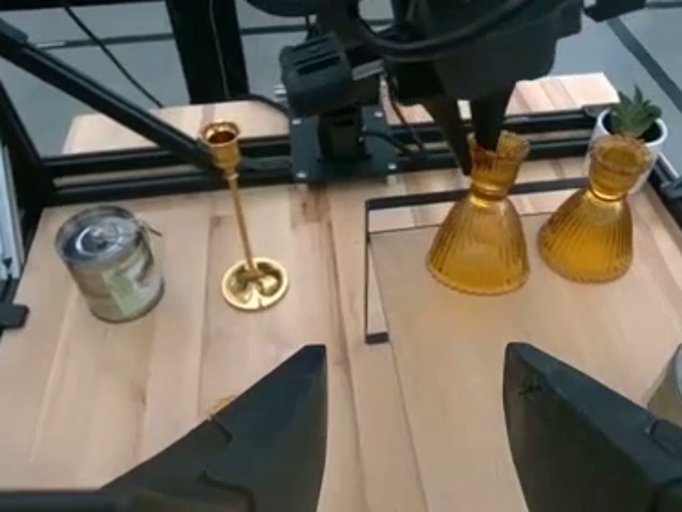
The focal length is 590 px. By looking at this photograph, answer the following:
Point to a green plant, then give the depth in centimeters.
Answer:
[637, 114], 65.5 centimeters

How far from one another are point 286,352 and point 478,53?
373mm

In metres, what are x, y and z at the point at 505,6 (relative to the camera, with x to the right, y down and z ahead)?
(0.067, -0.102, 0.240)

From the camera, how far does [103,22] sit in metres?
2.83

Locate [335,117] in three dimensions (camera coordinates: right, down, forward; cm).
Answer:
(-0.6, -15.7, 68.0)

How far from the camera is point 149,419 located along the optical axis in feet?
1.72

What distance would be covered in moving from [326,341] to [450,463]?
9.90 inches

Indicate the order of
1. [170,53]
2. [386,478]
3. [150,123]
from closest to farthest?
[386,478]
[150,123]
[170,53]

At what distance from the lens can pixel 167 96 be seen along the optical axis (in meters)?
2.33

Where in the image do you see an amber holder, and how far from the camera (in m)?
(481, 225), 0.398 m

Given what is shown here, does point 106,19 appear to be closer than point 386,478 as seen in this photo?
No

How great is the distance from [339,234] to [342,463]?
26.4 cm

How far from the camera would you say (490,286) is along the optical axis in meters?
0.41

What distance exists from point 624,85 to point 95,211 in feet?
7.78

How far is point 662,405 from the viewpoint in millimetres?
275

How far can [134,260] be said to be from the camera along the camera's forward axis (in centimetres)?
55.8

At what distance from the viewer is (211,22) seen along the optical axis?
1.08m

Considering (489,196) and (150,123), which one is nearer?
(489,196)

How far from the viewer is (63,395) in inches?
21.43
